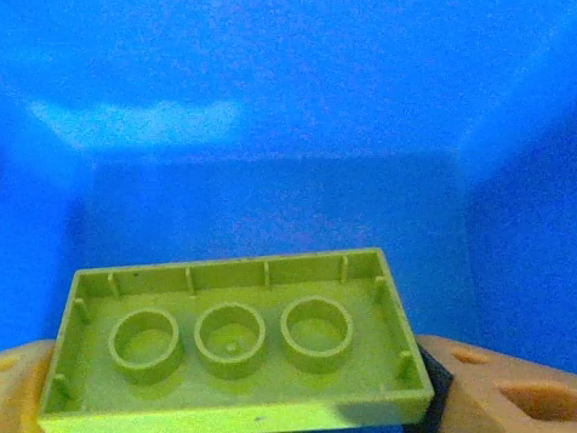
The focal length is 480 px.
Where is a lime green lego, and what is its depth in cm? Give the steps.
Pixel: (275, 343)
Edges: (53, 360), (412, 334)
Size in pixels = √((412 − 53)² + (360 − 334)²) = 360 px
True size ≈ 6.3 cm
Distance = focal length × true size ÷ size in pixels = 480 × 6.3 ÷ 360 = 8.4 cm
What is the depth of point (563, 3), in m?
0.10
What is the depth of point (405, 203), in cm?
15.3
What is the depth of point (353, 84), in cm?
12.4
